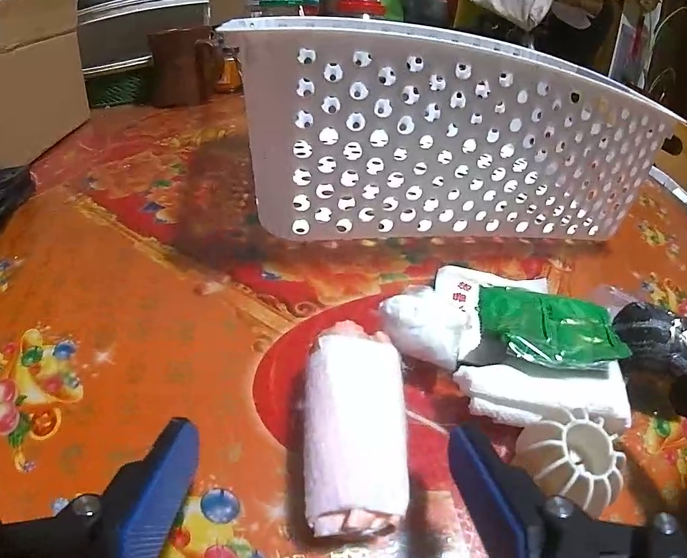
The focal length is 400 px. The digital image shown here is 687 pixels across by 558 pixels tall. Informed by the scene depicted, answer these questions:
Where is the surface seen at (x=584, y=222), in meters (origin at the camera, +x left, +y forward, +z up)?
(-0.170, 0.245, 0.044)

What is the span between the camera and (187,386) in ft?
0.502

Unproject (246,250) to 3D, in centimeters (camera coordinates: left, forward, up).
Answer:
(5.6, 22.8, 1.7)

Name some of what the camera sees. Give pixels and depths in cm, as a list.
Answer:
- rolled towel [354,436]: 11.3 cm

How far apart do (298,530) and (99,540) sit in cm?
7.5

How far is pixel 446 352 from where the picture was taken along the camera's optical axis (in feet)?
0.504

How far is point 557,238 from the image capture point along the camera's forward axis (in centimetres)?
25.0

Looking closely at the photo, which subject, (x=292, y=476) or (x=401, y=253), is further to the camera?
(x=401, y=253)

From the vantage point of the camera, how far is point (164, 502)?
79 mm

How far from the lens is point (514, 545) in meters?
0.063

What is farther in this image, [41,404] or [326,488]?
[41,404]

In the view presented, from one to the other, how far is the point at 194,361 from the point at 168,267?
0.072 m

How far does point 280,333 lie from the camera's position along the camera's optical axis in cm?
18.1

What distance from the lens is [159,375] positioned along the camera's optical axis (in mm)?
155

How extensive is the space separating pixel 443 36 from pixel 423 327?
30.7cm

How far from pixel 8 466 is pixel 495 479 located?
17.7cm

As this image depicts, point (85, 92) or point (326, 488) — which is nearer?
point (326, 488)

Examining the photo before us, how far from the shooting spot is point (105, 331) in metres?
0.171
